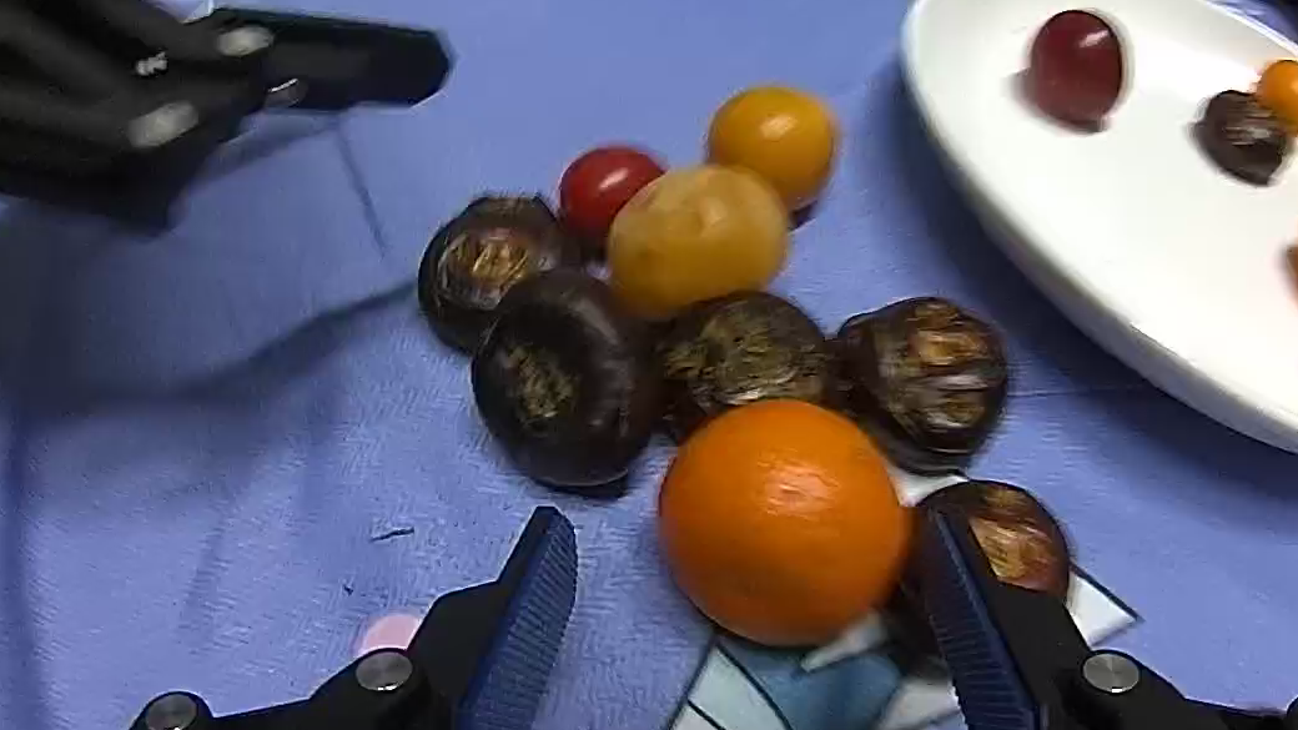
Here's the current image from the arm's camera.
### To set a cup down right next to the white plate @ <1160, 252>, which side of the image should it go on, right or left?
right

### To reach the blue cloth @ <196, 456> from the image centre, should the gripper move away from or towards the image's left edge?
towards

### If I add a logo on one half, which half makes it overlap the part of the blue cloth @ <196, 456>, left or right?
left

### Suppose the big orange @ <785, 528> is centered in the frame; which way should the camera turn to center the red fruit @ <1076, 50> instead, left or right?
right

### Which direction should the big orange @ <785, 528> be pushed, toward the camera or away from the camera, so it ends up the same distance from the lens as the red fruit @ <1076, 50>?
away from the camera

